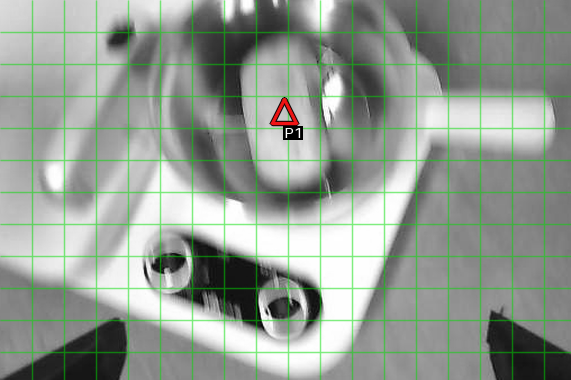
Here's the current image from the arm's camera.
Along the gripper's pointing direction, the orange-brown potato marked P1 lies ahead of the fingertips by 19 cm.
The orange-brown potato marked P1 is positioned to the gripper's left.
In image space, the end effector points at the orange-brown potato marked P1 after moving up.
